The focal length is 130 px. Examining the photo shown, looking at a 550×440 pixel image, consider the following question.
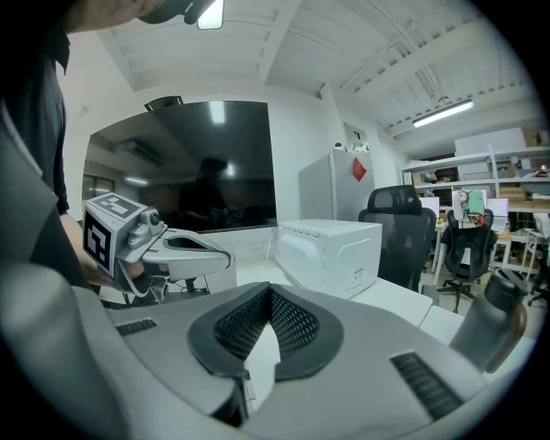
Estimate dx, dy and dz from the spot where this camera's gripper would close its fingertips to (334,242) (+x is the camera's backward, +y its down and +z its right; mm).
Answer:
(-222, 14, 174)

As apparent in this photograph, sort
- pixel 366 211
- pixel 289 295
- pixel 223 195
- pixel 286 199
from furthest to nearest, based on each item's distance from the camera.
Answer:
1. pixel 286 199
2. pixel 366 211
3. pixel 223 195
4. pixel 289 295

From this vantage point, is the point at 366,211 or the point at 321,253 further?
the point at 366,211

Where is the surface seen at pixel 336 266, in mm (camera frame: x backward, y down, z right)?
(-336, 140, 182)

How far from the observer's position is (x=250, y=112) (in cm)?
57.9

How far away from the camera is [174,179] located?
1.639ft

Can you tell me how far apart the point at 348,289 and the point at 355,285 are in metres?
0.035

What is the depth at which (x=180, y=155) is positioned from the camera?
19.73 inches

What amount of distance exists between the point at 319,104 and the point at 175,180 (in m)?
2.026

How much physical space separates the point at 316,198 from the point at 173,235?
105.9cm

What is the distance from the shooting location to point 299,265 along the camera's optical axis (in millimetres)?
439

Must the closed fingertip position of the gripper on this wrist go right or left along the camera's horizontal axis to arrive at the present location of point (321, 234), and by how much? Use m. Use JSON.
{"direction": "right", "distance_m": 0.142}

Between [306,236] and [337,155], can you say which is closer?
[306,236]

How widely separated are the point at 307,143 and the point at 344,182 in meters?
0.805

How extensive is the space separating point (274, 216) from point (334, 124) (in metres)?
1.579

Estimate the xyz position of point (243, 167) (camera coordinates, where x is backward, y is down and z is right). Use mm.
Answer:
(-587, -243, -140)

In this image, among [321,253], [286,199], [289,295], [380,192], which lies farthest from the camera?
[286,199]

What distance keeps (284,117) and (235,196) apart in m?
1.310

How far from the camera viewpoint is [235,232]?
3.934ft

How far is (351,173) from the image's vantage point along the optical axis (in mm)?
876

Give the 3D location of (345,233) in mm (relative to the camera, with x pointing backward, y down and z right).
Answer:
(-341, 44, 206)

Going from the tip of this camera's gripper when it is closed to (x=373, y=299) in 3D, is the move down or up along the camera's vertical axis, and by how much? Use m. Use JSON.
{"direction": "down", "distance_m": 0.236}

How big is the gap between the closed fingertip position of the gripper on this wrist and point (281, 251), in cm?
51.6

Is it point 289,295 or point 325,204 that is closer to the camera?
point 289,295

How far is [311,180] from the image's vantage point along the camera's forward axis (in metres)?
1.115

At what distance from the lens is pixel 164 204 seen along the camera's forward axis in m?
0.493

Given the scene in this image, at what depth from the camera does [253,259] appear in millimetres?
892
